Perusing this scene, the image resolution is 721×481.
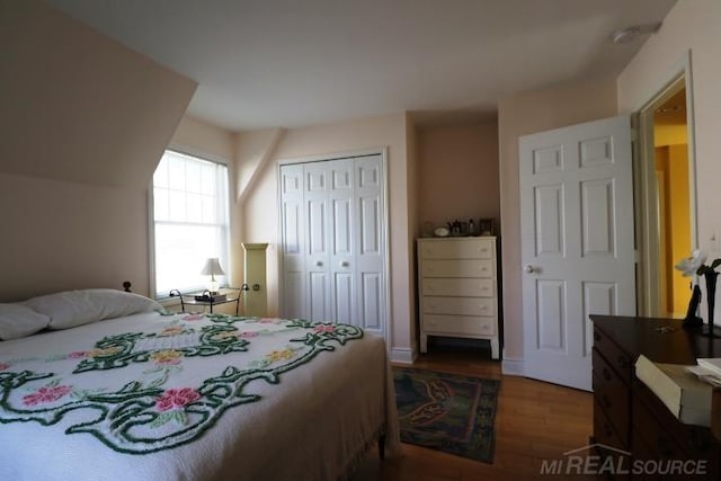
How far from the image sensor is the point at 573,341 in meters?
2.71

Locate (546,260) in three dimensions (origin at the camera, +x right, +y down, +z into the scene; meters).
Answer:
(1.51, 0.16, 2.81)

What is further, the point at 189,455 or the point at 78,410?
the point at 78,410

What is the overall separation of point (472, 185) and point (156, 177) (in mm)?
3183

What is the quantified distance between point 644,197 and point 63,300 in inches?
154

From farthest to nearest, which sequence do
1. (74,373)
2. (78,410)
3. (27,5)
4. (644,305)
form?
(644,305) → (27,5) → (74,373) → (78,410)

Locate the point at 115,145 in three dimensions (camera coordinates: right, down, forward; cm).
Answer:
(-181, -70, 256)

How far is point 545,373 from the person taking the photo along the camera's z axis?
9.36 ft

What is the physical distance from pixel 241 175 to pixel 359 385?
10.1ft

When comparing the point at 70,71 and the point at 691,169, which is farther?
the point at 70,71

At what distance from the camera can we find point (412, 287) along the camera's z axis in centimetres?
351

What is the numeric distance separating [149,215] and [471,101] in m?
3.06

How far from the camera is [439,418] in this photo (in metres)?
2.28

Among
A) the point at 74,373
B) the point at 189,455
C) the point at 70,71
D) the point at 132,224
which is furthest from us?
the point at 132,224

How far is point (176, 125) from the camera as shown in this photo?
2.82m

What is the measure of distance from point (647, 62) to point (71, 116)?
12.2 feet

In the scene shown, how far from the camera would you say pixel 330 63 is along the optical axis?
2459mm

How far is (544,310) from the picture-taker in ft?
9.33

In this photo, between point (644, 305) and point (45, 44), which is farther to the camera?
point (644, 305)

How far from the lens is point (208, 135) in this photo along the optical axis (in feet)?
12.0

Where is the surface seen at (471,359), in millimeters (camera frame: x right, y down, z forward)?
(1095, 1178, 3426)

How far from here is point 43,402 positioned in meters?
1.05

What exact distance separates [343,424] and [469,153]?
3.24m
